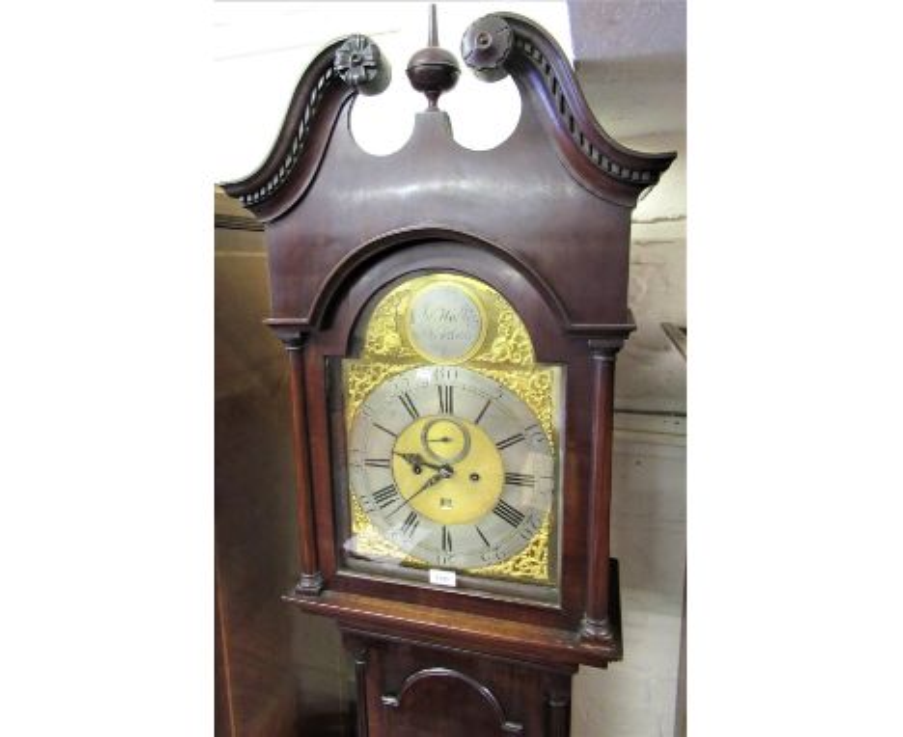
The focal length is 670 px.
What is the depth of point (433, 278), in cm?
90.7
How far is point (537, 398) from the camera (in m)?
0.901
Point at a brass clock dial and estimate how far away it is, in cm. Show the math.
Pixel: (450, 438)
Endpoints: (431, 276), (469, 585)
Apparent size = √((469 - 431)² + (585 - 276)²) = 311 px
Actual size ≈ 43.7 cm
Distance from the camera = focal length · actual size / apparent size = 670 · 43.7 / 311 = 94.1 cm
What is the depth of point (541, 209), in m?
0.846
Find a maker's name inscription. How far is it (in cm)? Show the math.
Pixel: (444, 323)
Endpoints: (427, 288), (462, 357)
Apparent size = √((462 - 427)² + (357 - 288)²) = 77 px
Actual size ≈ 10.6 cm
Distance from the camera = focal length · actual size / apparent size = 670 · 10.6 / 77 = 92.2 cm
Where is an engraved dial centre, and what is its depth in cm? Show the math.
Pixel: (452, 467)
Endpoints: (400, 433), (494, 506)
Apparent size = √((494 - 400)² + (506 - 433)²) = 119 px
Actual size ≈ 17.0 cm
Distance from the camera = focal length · actual size / apparent size = 670 · 17.0 / 119 = 95.7 cm
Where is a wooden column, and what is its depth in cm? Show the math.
Pixel: (601, 487)
Endpoints: (597, 637), (604, 340)
Apparent size = √((604 - 597)² + (637 - 340)²) = 297 px
Actual size ≈ 39.0 cm
Distance from the camera = focal length · actual size / apparent size = 670 · 39.0 / 297 = 88.0 cm
